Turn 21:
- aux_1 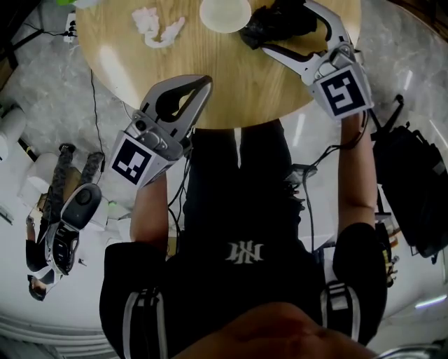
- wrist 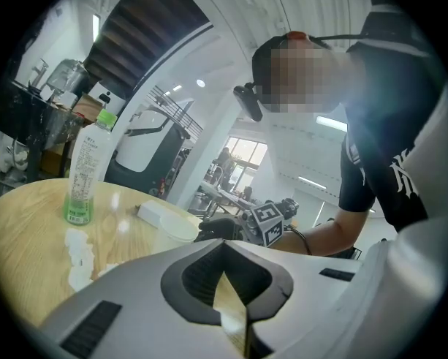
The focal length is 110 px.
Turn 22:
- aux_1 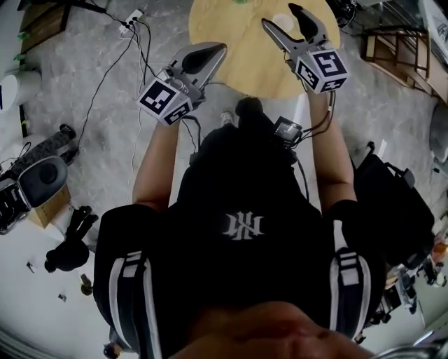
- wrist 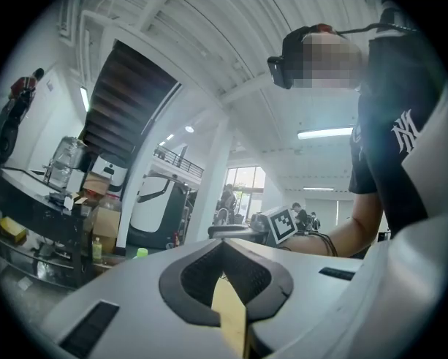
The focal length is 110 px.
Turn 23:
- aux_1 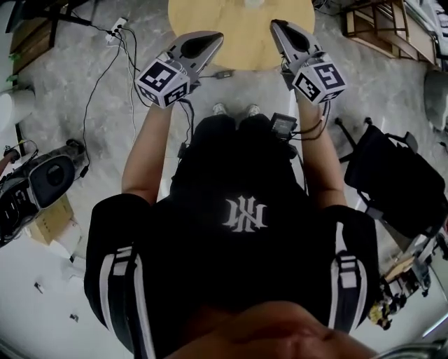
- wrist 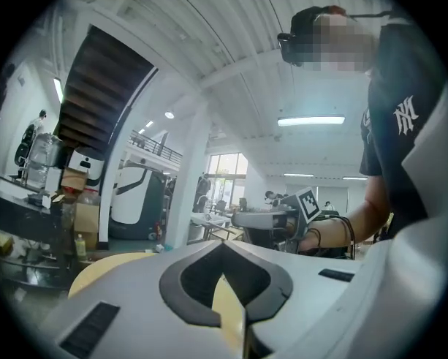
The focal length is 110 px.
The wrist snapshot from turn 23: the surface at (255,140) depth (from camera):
2.89 meters
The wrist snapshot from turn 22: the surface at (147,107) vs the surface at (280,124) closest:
the surface at (147,107)
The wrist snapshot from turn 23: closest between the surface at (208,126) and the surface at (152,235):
the surface at (152,235)
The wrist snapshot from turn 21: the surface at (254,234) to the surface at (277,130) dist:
3.25 meters
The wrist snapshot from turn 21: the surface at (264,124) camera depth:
2.64 meters
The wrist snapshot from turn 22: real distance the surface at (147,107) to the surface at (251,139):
2.19 meters
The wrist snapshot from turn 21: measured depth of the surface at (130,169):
1.05 meters
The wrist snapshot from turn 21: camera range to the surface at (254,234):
0.22 meters
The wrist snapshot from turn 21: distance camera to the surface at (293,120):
2.10 meters
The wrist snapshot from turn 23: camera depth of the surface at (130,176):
1.15 meters
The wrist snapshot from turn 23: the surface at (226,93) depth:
1.67 meters
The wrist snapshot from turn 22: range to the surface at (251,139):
2.48 meters
